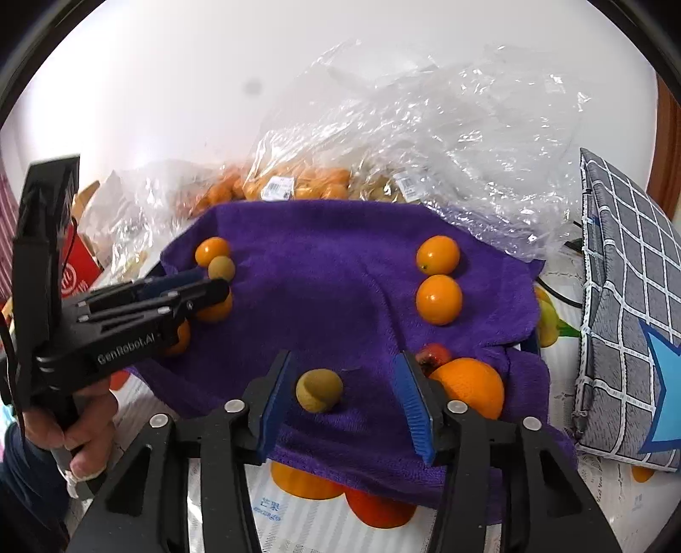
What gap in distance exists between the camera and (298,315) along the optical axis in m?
0.190

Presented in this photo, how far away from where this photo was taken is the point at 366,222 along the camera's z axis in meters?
0.239

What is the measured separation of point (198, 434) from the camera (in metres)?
0.063

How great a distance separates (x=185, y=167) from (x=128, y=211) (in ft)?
0.402

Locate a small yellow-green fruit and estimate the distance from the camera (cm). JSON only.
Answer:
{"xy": [319, 389], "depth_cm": 12.9}

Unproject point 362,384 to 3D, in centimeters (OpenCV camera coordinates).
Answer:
(1.0, 5.5, 14.5)

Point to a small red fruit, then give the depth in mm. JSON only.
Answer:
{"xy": [432, 355], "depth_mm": 131}

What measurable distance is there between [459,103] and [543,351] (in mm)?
231

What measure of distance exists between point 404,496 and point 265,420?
78mm

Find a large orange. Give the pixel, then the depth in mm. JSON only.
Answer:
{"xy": [468, 385], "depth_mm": 99}

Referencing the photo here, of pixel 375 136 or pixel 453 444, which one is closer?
pixel 453 444

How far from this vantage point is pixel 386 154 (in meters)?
0.268

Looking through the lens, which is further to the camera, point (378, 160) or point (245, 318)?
point (378, 160)

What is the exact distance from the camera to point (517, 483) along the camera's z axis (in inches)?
1.76

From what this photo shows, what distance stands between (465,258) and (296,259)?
0.490ft

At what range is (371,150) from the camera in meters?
0.291

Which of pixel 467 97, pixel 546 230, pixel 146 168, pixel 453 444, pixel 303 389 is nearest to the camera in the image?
pixel 453 444

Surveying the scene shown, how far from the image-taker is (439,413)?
2.82 inches

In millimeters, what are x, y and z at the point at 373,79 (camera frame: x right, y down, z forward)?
(38, -284, 269)

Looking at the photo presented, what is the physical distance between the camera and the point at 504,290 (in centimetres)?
15.7
